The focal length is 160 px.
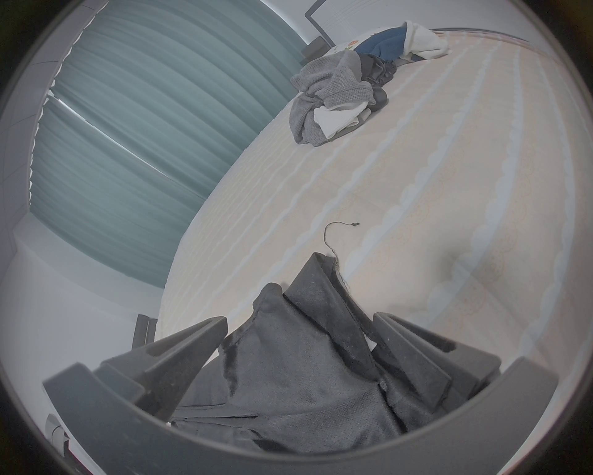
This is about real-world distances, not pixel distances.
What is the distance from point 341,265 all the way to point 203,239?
0.60 meters

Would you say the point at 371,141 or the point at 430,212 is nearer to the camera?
the point at 430,212

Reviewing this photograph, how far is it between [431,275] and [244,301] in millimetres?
236

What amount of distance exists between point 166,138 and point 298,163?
4.760 feet

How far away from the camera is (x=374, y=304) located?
117mm

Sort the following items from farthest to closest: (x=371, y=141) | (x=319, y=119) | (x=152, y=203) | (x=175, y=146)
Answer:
(x=152, y=203) → (x=175, y=146) → (x=319, y=119) → (x=371, y=141)

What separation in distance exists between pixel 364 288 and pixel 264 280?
141mm

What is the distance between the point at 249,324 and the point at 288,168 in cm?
30.8

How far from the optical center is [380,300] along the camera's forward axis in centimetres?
11.6

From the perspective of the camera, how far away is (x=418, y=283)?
0.332 ft

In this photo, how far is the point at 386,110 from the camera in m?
0.21

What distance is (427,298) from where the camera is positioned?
92 millimetres

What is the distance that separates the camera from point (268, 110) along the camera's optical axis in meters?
1.15

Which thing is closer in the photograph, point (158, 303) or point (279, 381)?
point (279, 381)

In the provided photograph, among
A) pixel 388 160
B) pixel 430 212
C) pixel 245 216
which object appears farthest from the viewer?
pixel 245 216

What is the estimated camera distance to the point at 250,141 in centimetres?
127.1

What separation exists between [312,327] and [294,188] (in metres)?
0.22

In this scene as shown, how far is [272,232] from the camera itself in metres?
0.26

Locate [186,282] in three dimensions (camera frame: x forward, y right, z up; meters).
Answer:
(0.506, -0.401, -0.165)

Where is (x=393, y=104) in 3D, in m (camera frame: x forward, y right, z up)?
(0.203, 0.170, 0.231)

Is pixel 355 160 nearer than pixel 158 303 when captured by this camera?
Yes

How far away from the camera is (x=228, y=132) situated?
116.2 centimetres

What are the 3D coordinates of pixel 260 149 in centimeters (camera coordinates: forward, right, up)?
(64.2, -15.5, 38.4)
